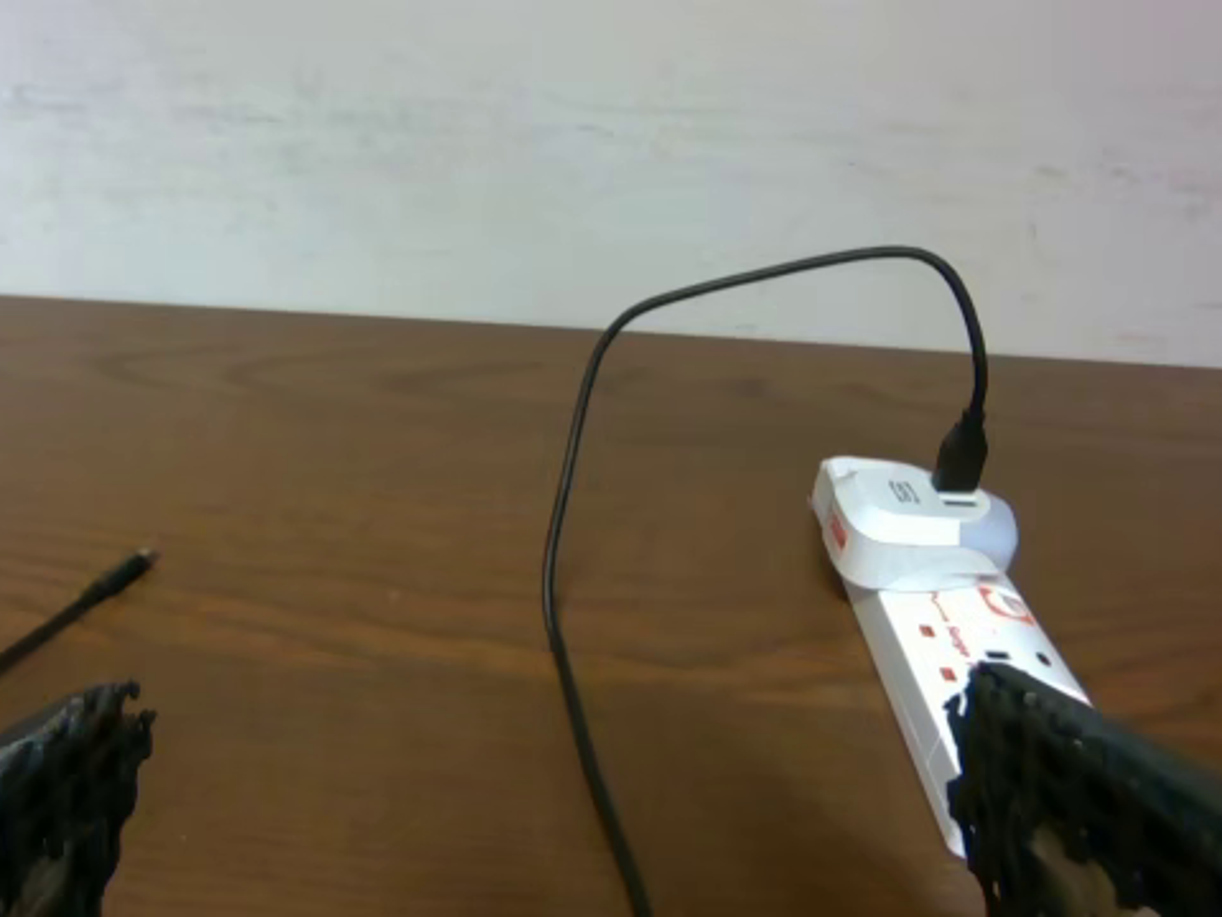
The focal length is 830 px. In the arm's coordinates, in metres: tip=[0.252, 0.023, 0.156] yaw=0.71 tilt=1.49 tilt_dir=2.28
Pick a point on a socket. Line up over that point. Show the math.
Socket: at (927, 648)
Where the gripper would land: below the image
Offset right in the image: about 0.153 m
Offset up in the image: about 0.169 m
Image right, in the arm's axes = (cos(yaw), sin(yaw)) = (cos(0.71), sin(0.71)) = (0.758, 0.652)
Image up, in the arm's axes = (-sin(yaw), cos(yaw)) = (-0.652, 0.758)
Move = offset right * image right + offset up * image up = 0.153 * (0.758, 0.652) + 0.169 * (-0.652, 0.758) = (0.006, 0.228) m
Target = tip + move = (0.252, 0.023) + (0.006, 0.228) = (0.258, 0.251) m
Distance to move = sqrt(0.006^2 + 0.228^2) = 0.228 m
Lined up before moving (within 0.02 m)? 0.228 >= 0.02, so no
